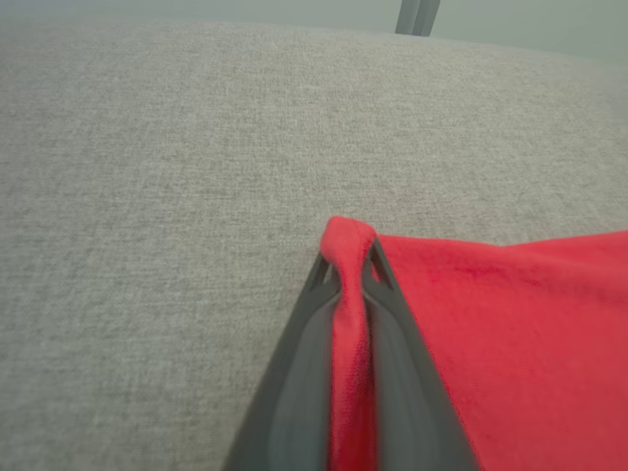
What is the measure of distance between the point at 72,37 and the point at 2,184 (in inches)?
4.79

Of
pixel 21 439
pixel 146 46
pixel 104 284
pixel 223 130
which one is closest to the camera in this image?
pixel 21 439

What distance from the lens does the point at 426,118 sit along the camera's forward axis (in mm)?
160

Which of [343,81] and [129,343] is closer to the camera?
[129,343]

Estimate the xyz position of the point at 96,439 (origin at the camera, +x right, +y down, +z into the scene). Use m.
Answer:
(-0.051, 0.048, 0.078)

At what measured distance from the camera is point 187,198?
12.0 cm

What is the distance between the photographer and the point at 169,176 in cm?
12.5

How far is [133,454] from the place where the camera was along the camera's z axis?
0.252 feet

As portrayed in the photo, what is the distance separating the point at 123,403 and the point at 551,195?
0.172 metres

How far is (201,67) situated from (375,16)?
1.482ft

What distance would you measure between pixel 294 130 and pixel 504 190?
98 millimetres

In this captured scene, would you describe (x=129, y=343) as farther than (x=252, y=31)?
No

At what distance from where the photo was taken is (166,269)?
10.3 centimetres

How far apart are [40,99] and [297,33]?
0.149 metres

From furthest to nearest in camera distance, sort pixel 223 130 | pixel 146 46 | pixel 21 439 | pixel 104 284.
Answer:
pixel 146 46
pixel 223 130
pixel 104 284
pixel 21 439

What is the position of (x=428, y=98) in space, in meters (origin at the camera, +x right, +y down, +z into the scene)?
(0.065, -0.077, 0.172)

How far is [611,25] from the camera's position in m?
0.506

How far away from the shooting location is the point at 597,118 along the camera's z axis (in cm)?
17.6

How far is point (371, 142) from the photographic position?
5.76 inches

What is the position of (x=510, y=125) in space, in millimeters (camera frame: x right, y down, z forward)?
(107, -60, 162)

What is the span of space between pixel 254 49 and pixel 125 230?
5.58 inches

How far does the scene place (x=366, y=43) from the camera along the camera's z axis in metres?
0.211
